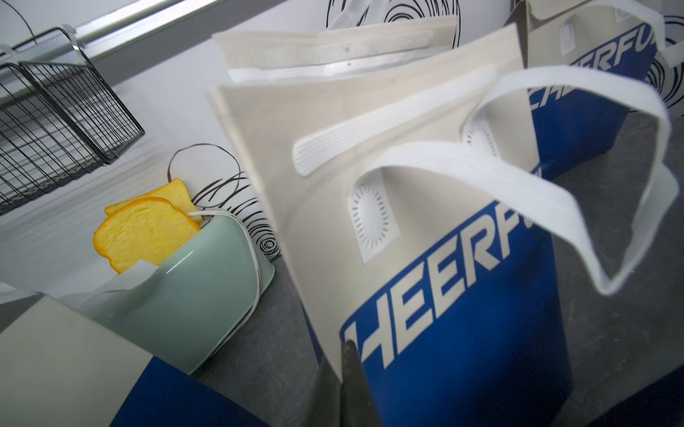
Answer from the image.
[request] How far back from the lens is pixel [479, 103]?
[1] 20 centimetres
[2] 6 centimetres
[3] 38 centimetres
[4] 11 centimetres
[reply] [4]
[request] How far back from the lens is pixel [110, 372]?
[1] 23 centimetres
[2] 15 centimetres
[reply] [2]
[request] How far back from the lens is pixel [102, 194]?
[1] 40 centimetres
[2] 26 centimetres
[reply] [1]
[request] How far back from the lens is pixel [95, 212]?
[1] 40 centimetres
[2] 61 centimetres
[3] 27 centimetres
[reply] [1]
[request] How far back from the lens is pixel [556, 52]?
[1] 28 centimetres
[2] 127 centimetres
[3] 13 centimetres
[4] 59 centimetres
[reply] [1]
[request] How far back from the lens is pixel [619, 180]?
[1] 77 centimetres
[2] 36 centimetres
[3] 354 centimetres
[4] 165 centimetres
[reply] [2]
